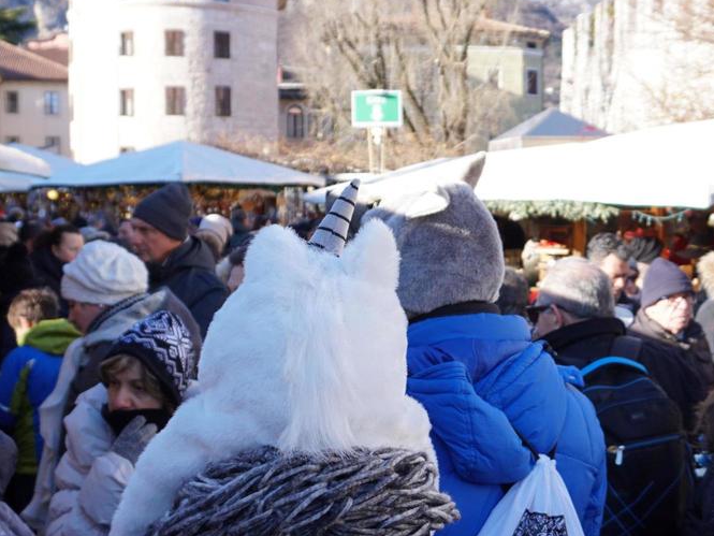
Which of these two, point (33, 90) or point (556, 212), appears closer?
point (556, 212)

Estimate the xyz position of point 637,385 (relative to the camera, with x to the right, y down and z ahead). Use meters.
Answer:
(1.03, 0.43, 3.54)

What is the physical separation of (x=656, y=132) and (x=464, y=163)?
4545 millimetres

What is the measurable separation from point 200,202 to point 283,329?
78.2ft

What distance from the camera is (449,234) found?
2.54 metres

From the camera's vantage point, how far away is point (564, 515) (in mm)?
2398

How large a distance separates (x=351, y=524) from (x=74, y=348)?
280 cm

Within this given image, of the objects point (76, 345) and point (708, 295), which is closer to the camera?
point (76, 345)

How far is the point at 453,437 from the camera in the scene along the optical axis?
234 cm

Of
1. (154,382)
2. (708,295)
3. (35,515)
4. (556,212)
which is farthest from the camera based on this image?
(556,212)

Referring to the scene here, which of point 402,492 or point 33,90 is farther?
point 33,90

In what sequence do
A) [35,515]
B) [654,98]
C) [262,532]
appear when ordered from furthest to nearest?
[654,98]
[35,515]
[262,532]

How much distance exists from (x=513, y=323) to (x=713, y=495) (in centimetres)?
89

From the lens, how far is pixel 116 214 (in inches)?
1005

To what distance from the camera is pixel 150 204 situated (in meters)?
5.42

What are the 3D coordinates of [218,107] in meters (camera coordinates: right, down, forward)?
(-7.11, -8.30, 51.69)

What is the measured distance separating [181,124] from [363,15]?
57.3 ft

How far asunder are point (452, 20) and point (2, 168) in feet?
86.2

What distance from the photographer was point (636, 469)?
344cm

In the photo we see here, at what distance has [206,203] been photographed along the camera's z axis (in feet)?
87.4

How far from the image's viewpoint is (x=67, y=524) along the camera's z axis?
3.18 metres

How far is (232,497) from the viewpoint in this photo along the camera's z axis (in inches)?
52.6

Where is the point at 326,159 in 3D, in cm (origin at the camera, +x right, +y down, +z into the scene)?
(-109, -409, 3726)
